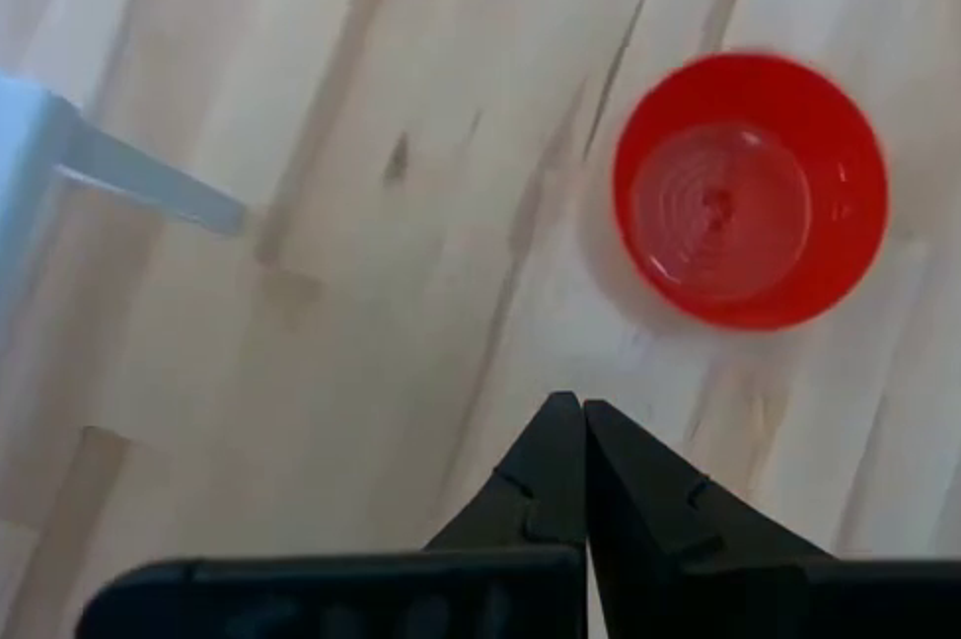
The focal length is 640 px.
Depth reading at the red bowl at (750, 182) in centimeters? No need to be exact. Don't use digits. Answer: thirty-one centimetres
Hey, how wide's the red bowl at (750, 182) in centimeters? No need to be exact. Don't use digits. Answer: twelve centimetres
